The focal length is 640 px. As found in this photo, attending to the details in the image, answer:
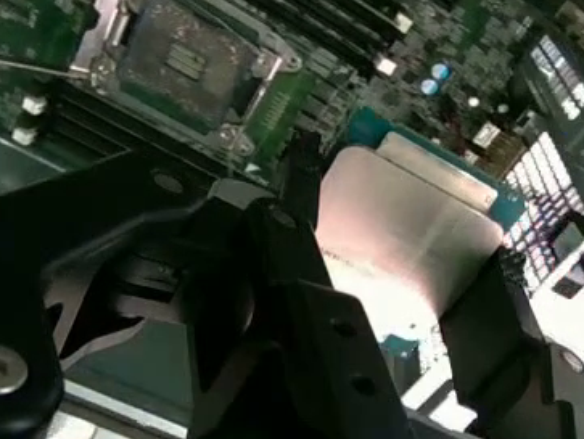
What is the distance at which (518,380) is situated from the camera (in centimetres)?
11.5

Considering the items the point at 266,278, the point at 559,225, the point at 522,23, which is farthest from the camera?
the point at 522,23

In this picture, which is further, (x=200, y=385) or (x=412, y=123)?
(x=412, y=123)

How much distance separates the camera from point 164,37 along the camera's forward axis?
336 mm

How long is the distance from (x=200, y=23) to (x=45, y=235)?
264 mm

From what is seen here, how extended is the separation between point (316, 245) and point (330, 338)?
2.7 cm

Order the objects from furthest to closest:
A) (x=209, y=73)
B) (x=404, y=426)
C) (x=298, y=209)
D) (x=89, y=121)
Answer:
(x=89, y=121)
(x=209, y=73)
(x=298, y=209)
(x=404, y=426)

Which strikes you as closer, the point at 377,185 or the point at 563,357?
the point at 563,357

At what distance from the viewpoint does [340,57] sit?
32.9 centimetres

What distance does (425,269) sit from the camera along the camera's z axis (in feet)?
0.487

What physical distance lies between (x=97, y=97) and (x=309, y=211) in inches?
10.58

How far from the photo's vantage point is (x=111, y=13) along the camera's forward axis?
32.5 cm

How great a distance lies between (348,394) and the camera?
2.88 inches

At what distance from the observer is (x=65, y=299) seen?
3.53 inches

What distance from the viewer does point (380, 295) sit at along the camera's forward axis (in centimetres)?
15.0

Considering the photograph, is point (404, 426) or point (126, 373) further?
point (126, 373)

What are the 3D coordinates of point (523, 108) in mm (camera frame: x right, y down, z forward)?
(116, -55, 315)

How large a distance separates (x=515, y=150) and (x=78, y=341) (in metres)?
0.261

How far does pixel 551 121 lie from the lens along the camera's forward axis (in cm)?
26.5

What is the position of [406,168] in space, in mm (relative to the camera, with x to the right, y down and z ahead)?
(24, -11, 134)

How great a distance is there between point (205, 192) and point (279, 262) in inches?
0.96

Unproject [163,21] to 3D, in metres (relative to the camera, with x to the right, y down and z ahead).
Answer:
(-0.063, -0.098, 0.332)
